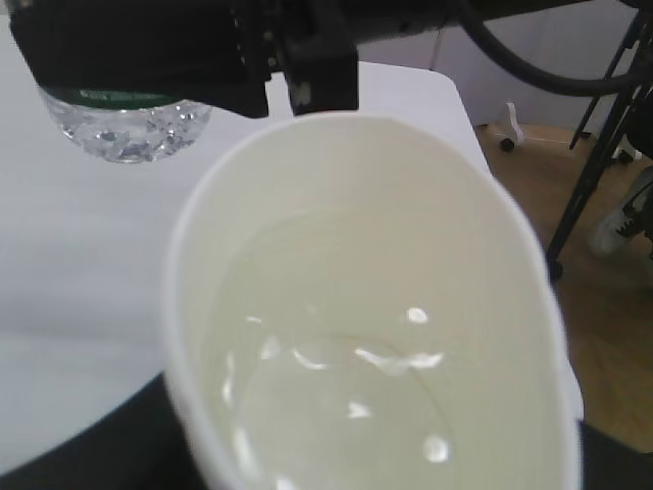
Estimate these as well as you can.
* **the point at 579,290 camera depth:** 136 cm.
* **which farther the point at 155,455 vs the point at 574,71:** The point at 574,71.
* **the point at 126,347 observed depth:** 23 cm.
